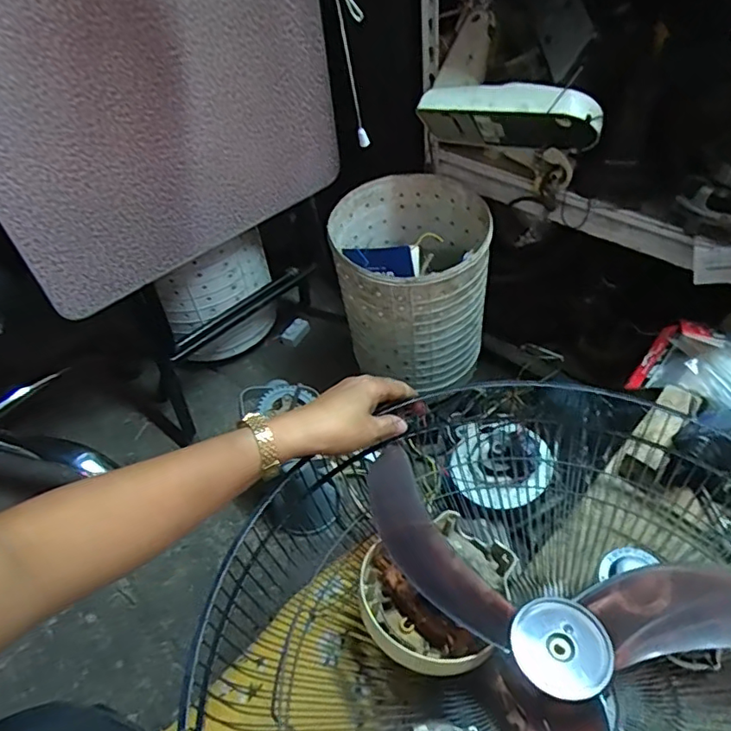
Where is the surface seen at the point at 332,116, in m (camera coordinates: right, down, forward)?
(-0.061, -0.456, 1.014)

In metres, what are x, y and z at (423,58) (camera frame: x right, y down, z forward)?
(0.090, -0.475, 0.857)

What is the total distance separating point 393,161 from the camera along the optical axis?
0.961 m

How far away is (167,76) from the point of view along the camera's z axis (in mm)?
770

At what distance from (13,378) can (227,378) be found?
40.1 cm

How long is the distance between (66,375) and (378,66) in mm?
836

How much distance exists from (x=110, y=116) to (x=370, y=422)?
0.571 meters

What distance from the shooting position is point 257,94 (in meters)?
0.893

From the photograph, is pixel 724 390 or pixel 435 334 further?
pixel 435 334

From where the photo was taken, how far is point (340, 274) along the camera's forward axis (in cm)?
91.6

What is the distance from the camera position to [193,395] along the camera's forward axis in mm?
1177

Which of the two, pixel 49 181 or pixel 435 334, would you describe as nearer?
pixel 49 181

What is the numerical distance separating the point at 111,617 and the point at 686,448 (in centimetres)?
84.5

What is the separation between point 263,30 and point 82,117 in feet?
1.037

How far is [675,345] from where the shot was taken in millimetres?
686

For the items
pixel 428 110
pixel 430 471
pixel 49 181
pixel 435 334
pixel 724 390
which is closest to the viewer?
pixel 724 390

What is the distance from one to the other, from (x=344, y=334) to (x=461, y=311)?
0.445 m

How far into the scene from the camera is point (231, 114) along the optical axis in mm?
879

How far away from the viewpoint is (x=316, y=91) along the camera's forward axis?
3.163ft

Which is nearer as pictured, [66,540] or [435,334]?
[66,540]

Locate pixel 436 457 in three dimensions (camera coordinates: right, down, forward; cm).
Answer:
(13.2, 17.0, 102.2)

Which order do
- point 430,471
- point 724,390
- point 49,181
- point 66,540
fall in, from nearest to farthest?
1. point 66,540
2. point 724,390
3. point 49,181
4. point 430,471

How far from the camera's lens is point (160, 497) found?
1.369 ft
